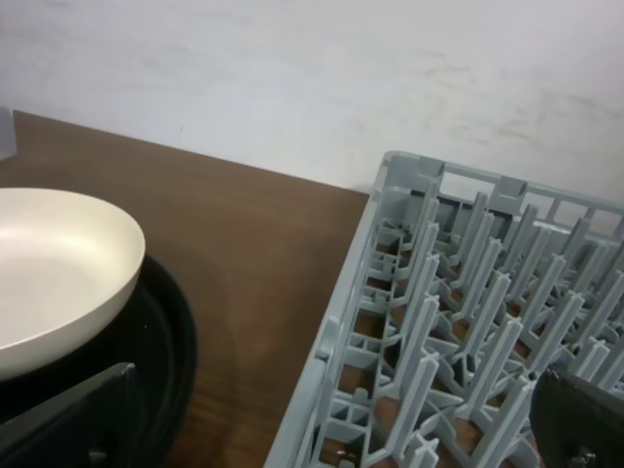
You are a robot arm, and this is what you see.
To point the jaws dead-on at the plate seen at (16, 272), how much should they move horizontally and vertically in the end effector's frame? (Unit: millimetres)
Left by 269 millimetres / down by 103 millimetres

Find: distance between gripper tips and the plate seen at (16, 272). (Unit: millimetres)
Approx. 368 millimetres

